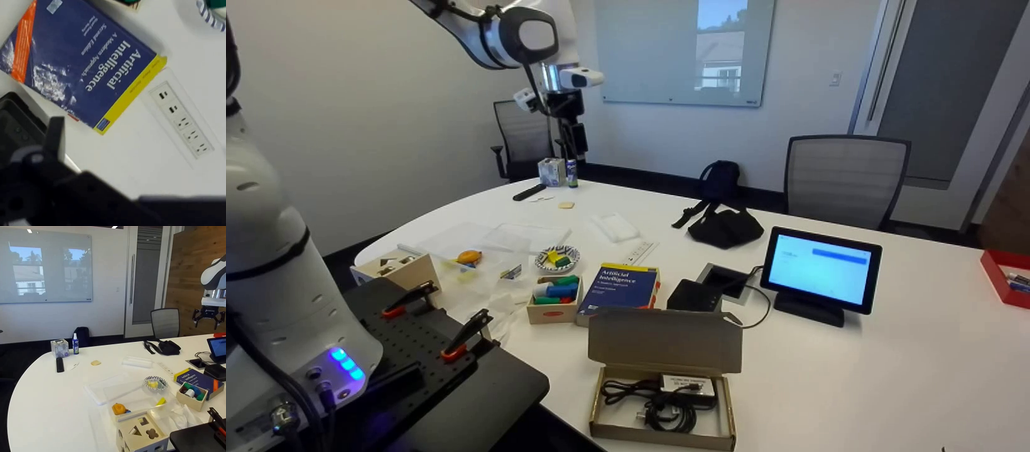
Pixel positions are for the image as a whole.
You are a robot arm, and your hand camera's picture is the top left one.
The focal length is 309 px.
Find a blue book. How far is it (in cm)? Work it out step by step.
Location: (74, 55)
Opposite edges: (33, 25), (133, 100)
Size in pixels = sqrt((133 - 33)^2 + (100 - 25)^2) = 125 px
Real size: about 21.8 cm
Distance = focal length * real size / size in pixels = 309 * 21.8 / 125 = 53.9 cm
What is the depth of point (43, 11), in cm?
50.1
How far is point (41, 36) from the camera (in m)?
0.515
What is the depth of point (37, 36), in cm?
51.5
